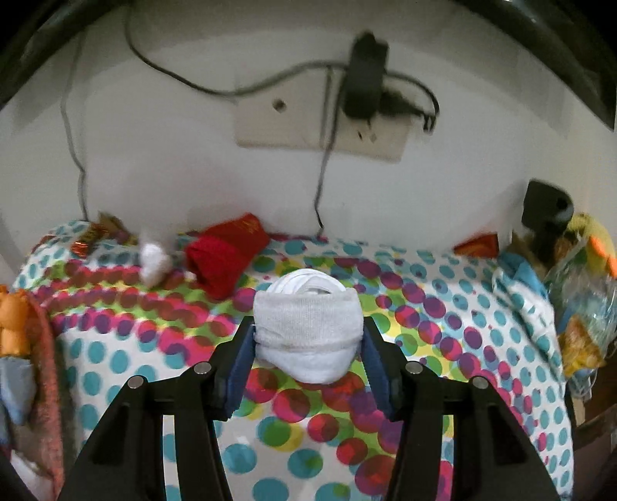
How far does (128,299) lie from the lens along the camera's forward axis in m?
0.201

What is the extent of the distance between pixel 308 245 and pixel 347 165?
10.5 centimetres

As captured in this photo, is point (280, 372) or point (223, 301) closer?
point (280, 372)

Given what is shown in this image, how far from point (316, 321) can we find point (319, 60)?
0.214 metres

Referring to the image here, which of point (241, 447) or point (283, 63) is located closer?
point (241, 447)

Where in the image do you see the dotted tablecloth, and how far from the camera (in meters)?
(424, 328), 0.213 meters

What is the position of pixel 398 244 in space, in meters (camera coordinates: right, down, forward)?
(0.122, -0.023, 0.305)

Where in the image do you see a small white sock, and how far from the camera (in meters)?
(154, 260), 0.206 meters

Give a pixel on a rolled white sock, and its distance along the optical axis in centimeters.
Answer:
[309, 328], 9.9 centimeters

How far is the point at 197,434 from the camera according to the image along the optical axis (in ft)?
0.147

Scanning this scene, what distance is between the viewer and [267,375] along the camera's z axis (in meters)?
0.171

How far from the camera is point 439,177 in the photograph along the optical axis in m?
0.235

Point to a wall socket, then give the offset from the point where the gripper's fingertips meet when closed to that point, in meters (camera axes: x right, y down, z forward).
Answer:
[324, 131], offset (0.015, -0.161, 0.075)

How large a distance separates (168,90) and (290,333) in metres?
0.257

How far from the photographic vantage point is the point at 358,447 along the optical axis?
132 mm

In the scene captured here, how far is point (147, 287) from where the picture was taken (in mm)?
214

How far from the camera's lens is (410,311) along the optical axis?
0.227 m

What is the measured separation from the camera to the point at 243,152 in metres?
0.223

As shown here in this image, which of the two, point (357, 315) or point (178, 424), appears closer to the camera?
point (178, 424)

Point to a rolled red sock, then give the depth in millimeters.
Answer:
[224,251], 206 millimeters

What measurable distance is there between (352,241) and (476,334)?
0.633 ft

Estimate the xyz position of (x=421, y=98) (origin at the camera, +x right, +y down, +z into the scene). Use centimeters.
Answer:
(11.2, -16.0, 17.3)
